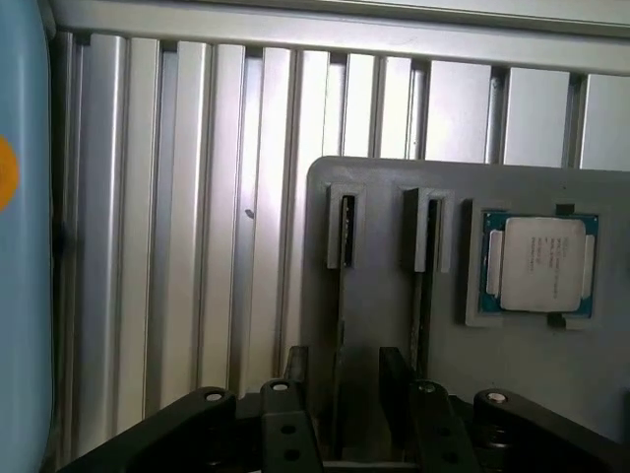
**Question:** please estimate depth for the processor chip at x=543, y=246
A rough figure will do.
**Answer:** Approximately 7 inches.

**Question:** is the processor chip at x=543, y=246 thinner than 3.2 inches across
(yes/no)
**Answer:** yes

